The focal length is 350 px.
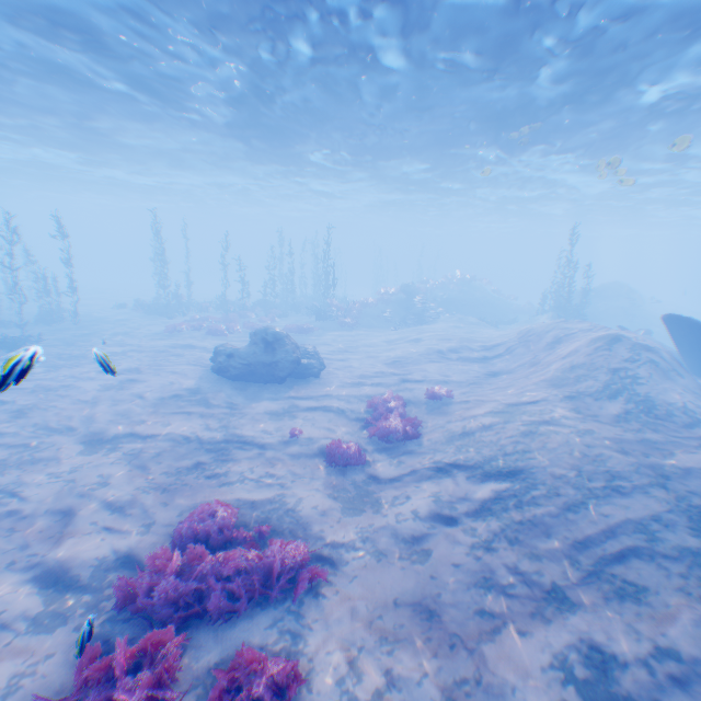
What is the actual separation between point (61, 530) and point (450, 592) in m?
7.51

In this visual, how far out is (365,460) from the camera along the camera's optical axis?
9906 millimetres

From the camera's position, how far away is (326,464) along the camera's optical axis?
966cm

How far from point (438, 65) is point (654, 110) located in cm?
1077

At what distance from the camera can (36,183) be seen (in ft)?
142

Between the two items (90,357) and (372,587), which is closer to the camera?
(372,587)

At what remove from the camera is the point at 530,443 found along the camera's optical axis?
28.6 ft

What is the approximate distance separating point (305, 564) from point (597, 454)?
652 cm

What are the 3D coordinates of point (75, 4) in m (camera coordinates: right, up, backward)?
(-8.53, 10.70, -10.85)

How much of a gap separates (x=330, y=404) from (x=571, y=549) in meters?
9.04

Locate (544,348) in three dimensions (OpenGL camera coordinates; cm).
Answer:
(904, 8, -1630)

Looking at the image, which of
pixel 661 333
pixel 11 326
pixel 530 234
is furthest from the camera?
pixel 530 234

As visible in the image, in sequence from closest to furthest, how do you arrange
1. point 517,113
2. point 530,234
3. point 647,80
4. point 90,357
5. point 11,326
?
point 647,80 → point 517,113 → point 90,357 → point 11,326 → point 530,234

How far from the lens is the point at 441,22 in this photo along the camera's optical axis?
10.8m

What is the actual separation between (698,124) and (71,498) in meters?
28.8

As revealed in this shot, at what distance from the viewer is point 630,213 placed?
42906 mm

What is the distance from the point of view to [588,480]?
23.0 feet

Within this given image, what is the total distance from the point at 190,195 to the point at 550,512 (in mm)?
52719

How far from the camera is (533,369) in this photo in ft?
46.6

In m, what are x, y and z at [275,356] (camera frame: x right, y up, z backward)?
(-3.38, -0.27, -15.78)

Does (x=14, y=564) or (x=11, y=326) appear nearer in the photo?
(x=14, y=564)

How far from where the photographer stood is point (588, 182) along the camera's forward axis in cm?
2920

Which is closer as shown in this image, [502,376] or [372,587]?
[372,587]
